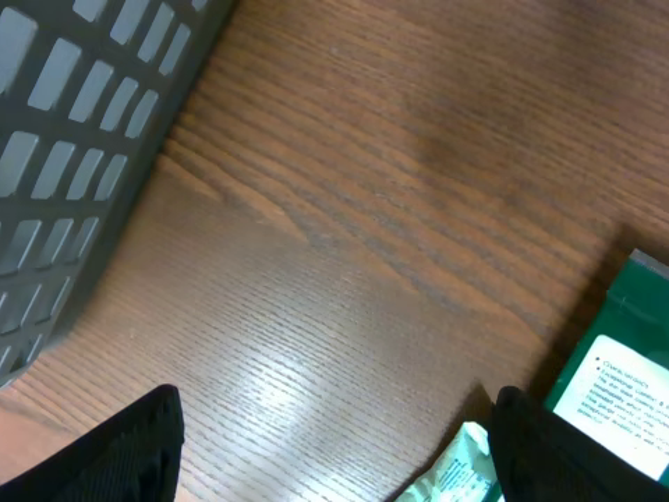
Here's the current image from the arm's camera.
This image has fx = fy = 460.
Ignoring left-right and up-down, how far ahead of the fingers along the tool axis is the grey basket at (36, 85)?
9.4 cm
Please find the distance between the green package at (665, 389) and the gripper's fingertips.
19.4 cm
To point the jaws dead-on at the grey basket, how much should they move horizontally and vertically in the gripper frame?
10.2 cm left and 5.5 cm up
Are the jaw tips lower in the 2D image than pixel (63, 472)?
no
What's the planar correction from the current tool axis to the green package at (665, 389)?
15.5 cm right and 7.6 cm down
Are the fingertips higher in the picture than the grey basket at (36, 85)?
no
